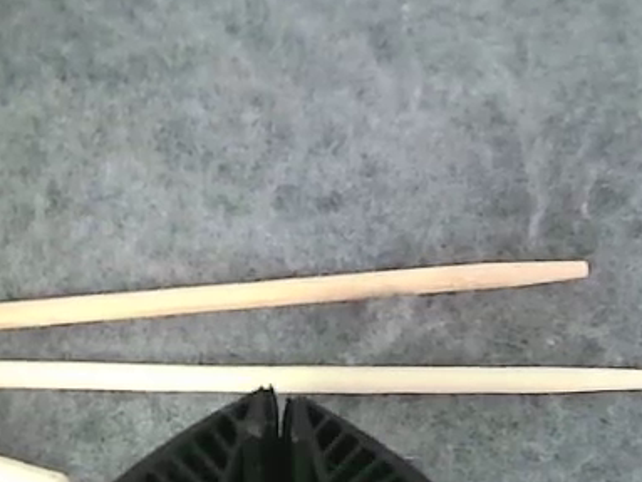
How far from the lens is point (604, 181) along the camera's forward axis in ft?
0.550

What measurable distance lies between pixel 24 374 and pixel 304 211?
0.220 ft

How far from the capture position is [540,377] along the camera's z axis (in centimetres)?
15.8

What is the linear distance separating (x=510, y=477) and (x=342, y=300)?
5.2cm

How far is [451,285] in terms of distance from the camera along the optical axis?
0.528 ft

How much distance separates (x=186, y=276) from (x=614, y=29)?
0.360ft

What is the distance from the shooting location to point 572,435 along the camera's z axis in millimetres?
159

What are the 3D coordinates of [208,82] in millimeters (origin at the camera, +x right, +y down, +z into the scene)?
(-24, -34, 168)

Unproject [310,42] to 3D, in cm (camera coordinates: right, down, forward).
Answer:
(-0.2, -4.3, 17.0)

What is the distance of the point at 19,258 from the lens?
160mm

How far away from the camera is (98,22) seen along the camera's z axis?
168 mm

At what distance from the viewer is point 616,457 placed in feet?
0.522

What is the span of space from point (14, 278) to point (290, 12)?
0.082 meters

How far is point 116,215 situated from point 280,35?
53mm

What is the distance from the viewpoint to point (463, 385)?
0.157 m

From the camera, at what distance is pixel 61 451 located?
154 mm

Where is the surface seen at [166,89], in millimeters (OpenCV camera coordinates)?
(-33, -33, 167)
